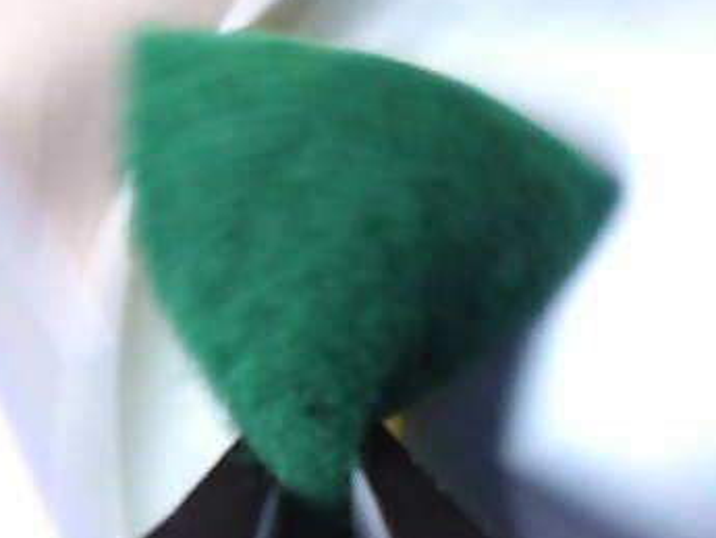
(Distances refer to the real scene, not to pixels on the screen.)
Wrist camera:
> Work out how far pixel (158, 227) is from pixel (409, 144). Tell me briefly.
It's about 4.1 centimetres.
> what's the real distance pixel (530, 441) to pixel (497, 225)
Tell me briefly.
Roughly 5.8 centimetres.
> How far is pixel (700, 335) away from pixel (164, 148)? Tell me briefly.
It comes to 11.2 centimetres.
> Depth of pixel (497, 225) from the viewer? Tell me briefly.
Close to 15.2 centimetres.
